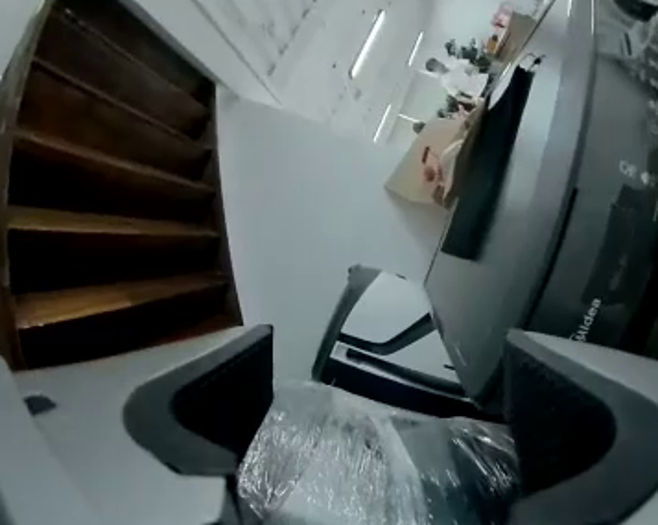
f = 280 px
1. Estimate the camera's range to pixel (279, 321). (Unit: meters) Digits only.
1.704
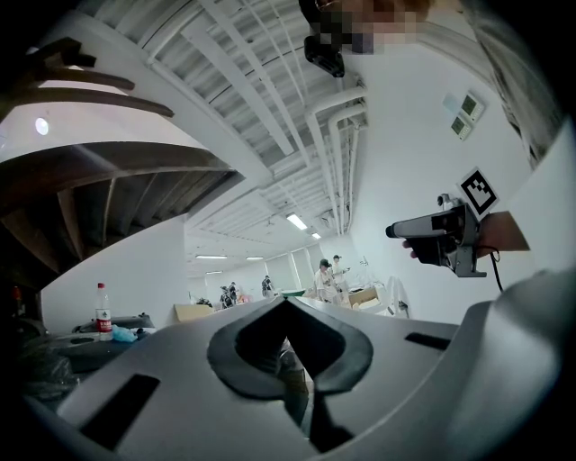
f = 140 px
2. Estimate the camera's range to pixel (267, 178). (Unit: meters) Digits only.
1.590
